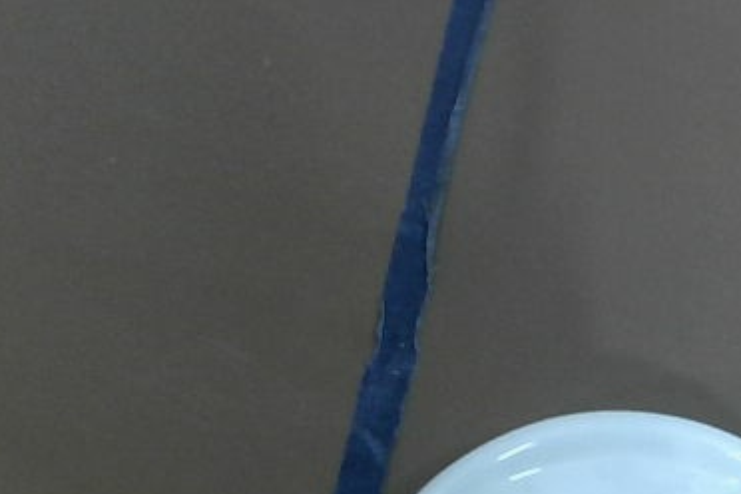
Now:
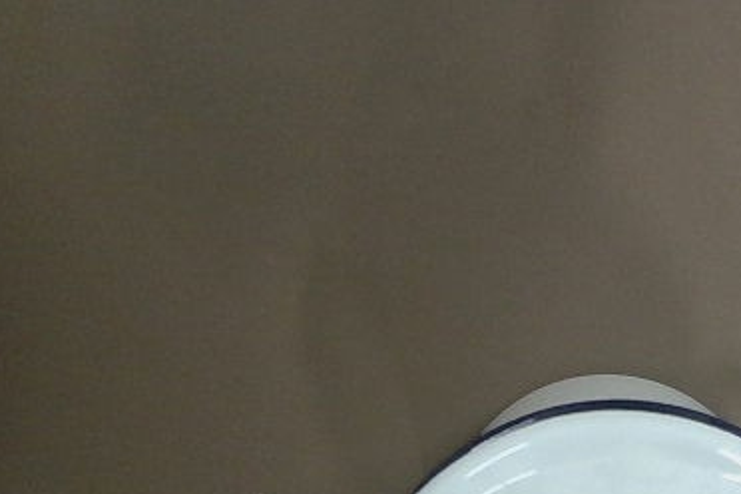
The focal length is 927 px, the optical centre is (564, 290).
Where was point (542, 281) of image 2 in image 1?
out of view
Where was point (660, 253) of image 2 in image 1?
out of view
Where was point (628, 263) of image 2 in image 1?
out of view
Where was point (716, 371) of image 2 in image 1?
out of view
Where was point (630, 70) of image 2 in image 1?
out of view
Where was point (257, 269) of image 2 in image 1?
out of view
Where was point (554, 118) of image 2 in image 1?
out of view
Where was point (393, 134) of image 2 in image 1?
out of view
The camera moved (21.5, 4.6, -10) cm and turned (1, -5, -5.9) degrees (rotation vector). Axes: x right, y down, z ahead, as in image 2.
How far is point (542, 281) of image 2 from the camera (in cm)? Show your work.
In image 1: out of view, so can't triangulate
Estimated depth ≈ 28.3 cm
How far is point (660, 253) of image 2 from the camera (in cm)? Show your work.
In image 1: out of view, so can't triangulate
Estimated depth ≈ 28.2 cm
